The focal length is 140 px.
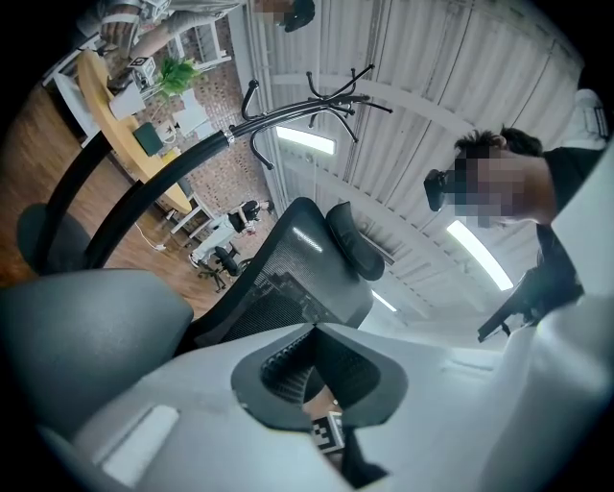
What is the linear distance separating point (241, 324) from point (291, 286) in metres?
0.148

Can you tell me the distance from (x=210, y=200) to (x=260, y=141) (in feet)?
5.247

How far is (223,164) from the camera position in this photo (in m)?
2.353

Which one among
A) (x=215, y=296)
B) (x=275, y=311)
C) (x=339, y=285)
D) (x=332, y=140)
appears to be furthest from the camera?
(x=215, y=296)

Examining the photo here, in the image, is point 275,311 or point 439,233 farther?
point 439,233

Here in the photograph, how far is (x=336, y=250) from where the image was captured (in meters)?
0.484

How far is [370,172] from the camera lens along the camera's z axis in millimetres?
2034

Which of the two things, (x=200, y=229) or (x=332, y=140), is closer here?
(x=332, y=140)

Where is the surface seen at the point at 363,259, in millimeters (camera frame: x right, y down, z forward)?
(208, 46, 555)

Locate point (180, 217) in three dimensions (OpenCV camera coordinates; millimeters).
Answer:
(-2423, -572, 2148)

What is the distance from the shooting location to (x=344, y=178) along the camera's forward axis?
248.1 centimetres

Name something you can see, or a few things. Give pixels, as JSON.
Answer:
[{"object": "coat stand", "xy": [324, 100]}]

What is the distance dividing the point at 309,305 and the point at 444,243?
2.588 metres

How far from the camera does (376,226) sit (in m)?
2.711

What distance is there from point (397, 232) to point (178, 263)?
10.699 ft

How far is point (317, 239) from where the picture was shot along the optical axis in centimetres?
43.5

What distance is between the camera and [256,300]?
30.3 centimetres

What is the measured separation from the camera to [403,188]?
182.8cm
